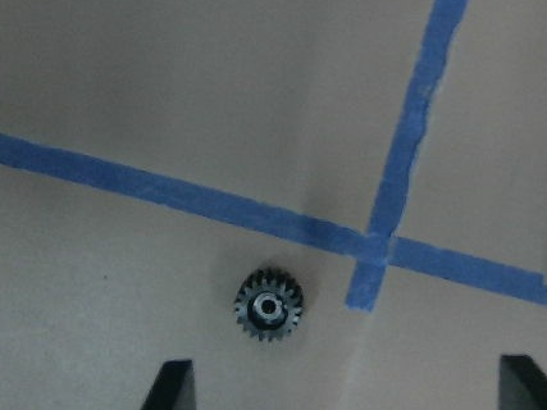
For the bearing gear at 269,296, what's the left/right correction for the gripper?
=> 22 mm left
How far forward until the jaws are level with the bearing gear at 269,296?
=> approximately 34 mm
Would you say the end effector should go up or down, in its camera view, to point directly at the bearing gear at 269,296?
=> up
